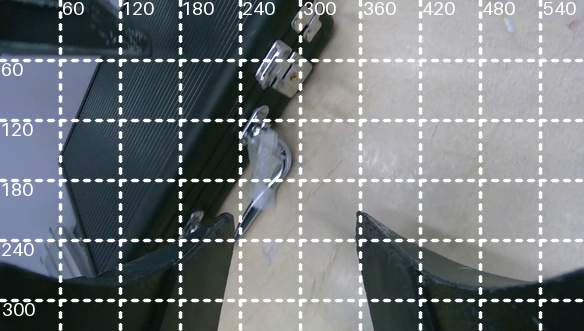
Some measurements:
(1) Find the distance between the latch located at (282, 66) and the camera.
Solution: Depth: 198 mm.
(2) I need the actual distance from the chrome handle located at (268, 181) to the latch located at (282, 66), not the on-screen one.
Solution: roughly 84 mm
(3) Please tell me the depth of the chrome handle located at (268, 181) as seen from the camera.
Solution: 229 mm, roughly.
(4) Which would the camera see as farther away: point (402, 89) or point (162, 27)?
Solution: Point (162, 27) is deeper.
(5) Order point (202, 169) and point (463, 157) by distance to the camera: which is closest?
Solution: Point (463, 157) is the nearer one.
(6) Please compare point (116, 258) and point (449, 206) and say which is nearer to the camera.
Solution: point (449, 206)
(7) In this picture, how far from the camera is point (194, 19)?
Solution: 218 mm, roughly.
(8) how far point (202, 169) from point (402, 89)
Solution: About 152 mm.
